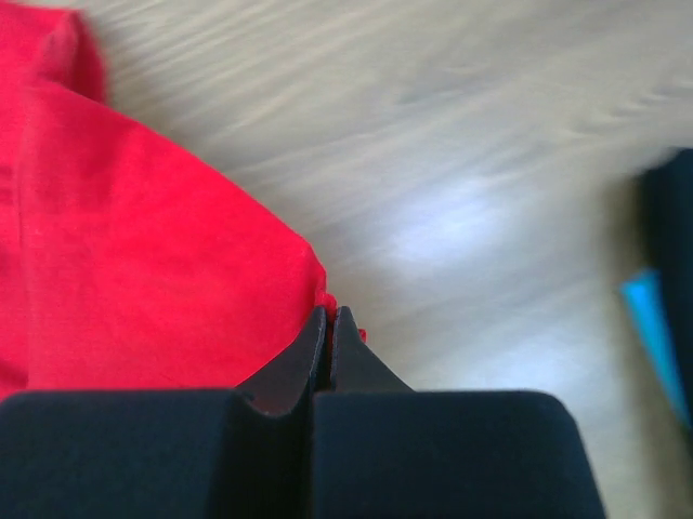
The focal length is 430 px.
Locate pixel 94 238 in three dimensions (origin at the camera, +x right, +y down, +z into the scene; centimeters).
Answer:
(-13.4, -1.2, 22.2)

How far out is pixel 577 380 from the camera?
23.4 cm

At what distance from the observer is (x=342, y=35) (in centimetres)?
24.8

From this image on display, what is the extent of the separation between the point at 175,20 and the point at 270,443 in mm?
282

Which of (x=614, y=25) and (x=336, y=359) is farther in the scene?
(x=614, y=25)

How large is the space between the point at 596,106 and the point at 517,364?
0.503 feet

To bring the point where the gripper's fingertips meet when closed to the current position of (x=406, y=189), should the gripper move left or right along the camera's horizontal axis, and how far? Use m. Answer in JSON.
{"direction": "right", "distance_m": 0.039}

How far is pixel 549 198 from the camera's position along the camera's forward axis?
238mm

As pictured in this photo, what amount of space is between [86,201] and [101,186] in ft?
0.038

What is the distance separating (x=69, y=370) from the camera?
221mm

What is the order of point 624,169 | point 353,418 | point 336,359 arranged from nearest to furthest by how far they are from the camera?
point 353,418
point 336,359
point 624,169

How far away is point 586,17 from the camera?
241 mm

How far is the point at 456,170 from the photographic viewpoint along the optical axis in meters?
0.242

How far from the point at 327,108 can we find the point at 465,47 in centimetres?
8.7

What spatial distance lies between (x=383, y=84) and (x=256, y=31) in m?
0.083

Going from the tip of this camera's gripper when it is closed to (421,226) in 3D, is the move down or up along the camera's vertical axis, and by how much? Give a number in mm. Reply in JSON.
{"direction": "up", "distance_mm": 40}

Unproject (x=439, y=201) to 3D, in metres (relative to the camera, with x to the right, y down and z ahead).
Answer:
(0.051, -0.034, 0.241)

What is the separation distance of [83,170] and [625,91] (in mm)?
299

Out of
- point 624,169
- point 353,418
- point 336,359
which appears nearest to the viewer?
point 353,418

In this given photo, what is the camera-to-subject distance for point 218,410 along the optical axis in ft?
0.117

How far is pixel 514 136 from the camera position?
241mm

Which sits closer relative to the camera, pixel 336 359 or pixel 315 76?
pixel 336 359

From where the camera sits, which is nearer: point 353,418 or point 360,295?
point 353,418

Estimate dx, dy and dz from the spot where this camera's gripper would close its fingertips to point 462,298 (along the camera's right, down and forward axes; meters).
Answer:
(0.070, 0.001, 0.090)

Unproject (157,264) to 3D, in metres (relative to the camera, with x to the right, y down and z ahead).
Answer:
(-0.098, 0.001, 0.217)

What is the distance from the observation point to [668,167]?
0.644ft

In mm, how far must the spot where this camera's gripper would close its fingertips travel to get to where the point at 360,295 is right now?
93
